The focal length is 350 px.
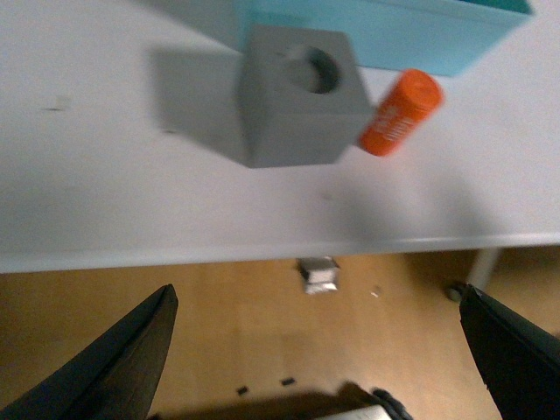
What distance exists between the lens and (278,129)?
0.262m

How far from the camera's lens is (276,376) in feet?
2.993

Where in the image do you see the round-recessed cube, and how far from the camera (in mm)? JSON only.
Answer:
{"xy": [297, 106], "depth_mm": 257}

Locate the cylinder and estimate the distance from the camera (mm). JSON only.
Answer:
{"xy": [400, 113], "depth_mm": 308}

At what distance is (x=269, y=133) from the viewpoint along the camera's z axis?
26.6 centimetres

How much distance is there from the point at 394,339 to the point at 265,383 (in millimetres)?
408

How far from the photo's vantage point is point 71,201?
0.874ft

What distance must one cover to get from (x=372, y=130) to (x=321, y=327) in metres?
0.765

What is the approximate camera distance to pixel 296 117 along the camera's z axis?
0.837 ft

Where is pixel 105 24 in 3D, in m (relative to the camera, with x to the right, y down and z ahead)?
(-0.169, -0.184, 0.335)

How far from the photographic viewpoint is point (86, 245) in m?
0.258

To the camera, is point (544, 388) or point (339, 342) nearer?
point (544, 388)

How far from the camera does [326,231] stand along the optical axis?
0.317 metres

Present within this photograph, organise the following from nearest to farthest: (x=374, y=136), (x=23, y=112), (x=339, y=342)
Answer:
(x=23, y=112) → (x=374, y=136) → (x=339, y=342)

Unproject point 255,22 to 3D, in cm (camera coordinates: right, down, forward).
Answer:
(-2.3, -18.1, 32.5)

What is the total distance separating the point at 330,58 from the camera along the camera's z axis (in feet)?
0.942

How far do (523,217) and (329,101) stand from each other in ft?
0.955

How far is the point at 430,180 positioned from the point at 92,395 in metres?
0.379

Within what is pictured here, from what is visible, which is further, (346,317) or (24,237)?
(346,317)

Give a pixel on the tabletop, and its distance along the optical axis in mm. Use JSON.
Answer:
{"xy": [106, 176], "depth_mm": 281}
